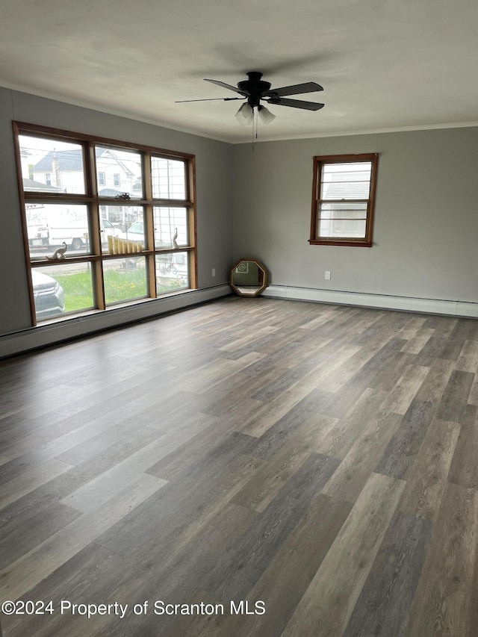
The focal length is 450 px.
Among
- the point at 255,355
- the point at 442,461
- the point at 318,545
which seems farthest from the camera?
the point at 255,355

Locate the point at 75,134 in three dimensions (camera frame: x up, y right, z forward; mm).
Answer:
(1990, -1768, 4902)

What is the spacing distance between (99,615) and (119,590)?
0.12 meters

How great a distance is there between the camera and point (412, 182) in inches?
250

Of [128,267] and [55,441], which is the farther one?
[128,267]

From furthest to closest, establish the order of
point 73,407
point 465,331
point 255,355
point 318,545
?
1. point 465,331
2. point 255,355
3. point 73,407
4. point 318,545

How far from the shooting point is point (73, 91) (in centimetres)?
442

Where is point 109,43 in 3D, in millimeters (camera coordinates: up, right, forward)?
(1896, -894, 3121)

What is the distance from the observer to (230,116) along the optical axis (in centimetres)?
549

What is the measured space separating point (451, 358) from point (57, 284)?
4276 mm

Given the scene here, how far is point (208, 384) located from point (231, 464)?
4.10 feet

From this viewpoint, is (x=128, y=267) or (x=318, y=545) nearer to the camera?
(x=318, y=545)

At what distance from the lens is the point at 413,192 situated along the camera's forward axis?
6.37 metres

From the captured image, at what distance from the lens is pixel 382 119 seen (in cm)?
568

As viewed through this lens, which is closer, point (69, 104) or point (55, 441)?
point (55, 441)

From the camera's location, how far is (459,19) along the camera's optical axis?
2.67 metres

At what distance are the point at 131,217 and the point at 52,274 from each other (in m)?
1.43

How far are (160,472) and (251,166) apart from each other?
20.0 ft

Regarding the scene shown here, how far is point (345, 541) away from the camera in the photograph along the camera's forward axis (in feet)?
6.62

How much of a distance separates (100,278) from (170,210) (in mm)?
1729

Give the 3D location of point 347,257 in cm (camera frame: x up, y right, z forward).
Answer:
(95, 169, 702)

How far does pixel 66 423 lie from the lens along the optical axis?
3115mm

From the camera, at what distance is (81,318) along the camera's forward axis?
5.23 meters
